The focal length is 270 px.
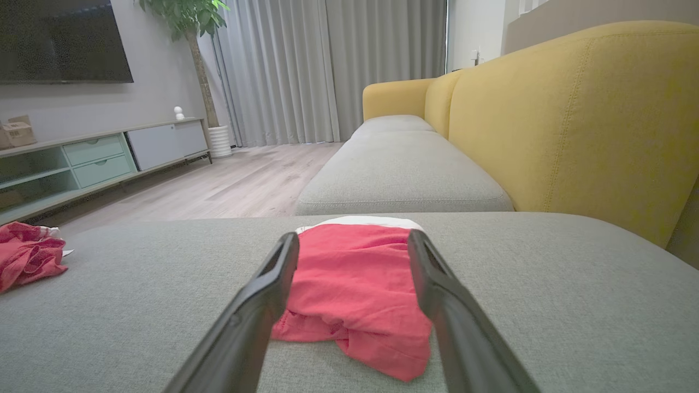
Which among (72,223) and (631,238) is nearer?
(631,238)

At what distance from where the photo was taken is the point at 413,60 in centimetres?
322.4

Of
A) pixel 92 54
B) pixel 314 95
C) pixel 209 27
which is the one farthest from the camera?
pixel 314 95

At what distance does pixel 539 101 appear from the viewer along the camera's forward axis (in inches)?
22.11

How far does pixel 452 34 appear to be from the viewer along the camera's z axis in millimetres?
2751

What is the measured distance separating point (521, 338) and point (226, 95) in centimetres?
431.4

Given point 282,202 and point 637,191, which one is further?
point 282,202

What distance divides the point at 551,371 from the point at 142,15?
12.275ft

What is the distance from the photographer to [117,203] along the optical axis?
1923 mm

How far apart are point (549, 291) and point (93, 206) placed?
2670 mm

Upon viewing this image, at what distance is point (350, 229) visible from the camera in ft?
1.004

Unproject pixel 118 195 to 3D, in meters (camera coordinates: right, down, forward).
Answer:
(-1.877, -0.188, 2.130)

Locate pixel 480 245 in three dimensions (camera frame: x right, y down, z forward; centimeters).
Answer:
(17.0, 3.6, 34.9)

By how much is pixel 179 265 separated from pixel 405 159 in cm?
70.6

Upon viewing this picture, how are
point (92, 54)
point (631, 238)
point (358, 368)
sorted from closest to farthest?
point (358, 368) → point (631, 238) → point (92, 54)

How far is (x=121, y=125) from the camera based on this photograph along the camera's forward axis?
2.312 m

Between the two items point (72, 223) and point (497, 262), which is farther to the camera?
point (72, 223)

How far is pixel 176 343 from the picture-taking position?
0.242m

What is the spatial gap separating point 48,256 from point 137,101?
9.310 ft

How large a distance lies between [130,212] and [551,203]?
2.230 m

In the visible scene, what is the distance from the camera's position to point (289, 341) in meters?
0.233

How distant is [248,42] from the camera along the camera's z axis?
3.402 meters

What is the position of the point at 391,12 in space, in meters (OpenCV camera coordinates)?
(0.482, -2.389, 3.068)
